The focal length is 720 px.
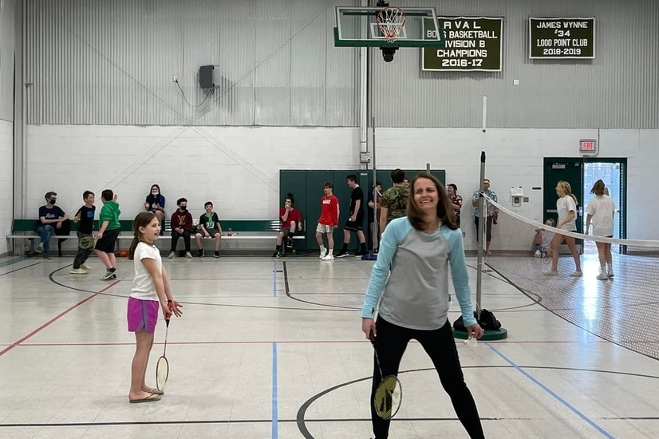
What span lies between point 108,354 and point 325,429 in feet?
11.3

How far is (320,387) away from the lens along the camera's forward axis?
22.1 feet

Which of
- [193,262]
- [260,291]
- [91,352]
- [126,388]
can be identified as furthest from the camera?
[193,262]

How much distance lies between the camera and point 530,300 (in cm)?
1202

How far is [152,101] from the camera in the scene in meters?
19.7

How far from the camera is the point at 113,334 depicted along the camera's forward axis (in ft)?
30.0

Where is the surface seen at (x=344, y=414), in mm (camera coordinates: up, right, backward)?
(-1597, 122, -5967)

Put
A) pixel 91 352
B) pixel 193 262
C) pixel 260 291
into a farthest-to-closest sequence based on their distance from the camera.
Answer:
pixel 193 262
pixel 260 291
pixel 91 352

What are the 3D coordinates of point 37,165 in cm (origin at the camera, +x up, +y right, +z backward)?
(147, -797, -1961)

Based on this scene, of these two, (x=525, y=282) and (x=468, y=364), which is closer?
(x=468, y=364)

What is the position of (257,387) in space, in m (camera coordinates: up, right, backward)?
(-1.56, -0.67, -6.79)

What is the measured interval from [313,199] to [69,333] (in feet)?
36.9

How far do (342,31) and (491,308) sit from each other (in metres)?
6.90

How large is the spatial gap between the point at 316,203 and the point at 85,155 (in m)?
6.45

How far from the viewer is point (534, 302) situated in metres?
11.8

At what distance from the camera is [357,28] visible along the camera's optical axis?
49.6 ft

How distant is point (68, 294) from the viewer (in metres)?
12.5

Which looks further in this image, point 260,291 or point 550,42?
point 550,42

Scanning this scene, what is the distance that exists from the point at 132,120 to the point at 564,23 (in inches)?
489

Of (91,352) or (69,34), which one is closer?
(91,352)

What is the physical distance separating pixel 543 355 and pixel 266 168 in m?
13.0

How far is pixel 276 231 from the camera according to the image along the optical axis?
19862mm

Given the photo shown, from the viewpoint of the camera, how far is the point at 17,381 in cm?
698
